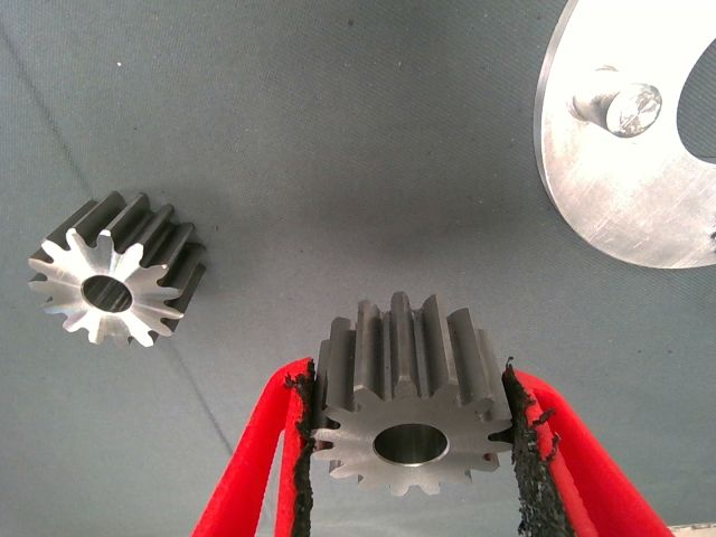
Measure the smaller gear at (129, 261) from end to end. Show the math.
True span ≈ 5.5 cm
Endpoints: (68, 330), (172, 214)
Span in the image = √((172 - 68)² + (330 - 214)²) = 156 px
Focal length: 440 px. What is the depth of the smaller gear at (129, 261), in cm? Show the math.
Distance = focal length · true span / span in the image = 440 · 5.5 / 156 = 15.5 cm
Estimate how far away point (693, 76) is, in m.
0.144
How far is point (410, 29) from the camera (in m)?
0.135
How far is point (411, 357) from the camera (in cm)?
8.4
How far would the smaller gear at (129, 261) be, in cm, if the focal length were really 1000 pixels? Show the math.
Distance = focal length · true span / span in the image = 1000 · 5.5 / 156 = 35.3 cm
